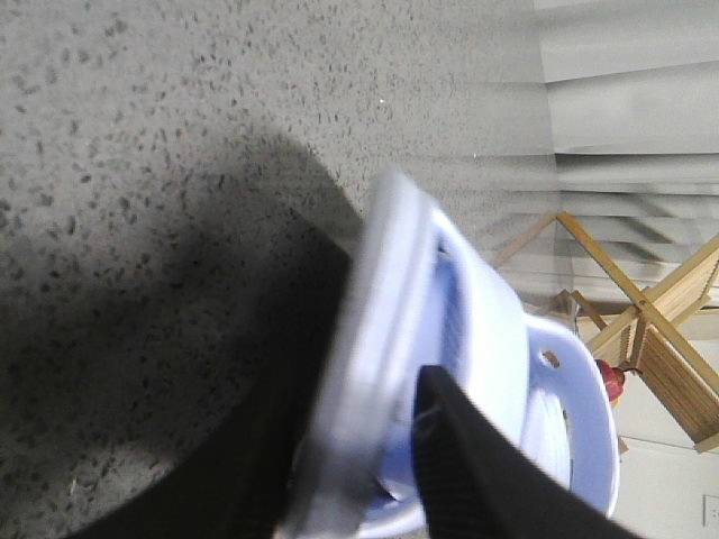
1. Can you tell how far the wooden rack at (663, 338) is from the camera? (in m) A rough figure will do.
Roughly 0.83 m
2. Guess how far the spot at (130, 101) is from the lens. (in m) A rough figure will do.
Roughly 0.12 m
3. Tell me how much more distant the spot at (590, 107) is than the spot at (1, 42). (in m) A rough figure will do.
Roughly 0.63 m
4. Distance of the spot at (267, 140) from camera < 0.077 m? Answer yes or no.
No
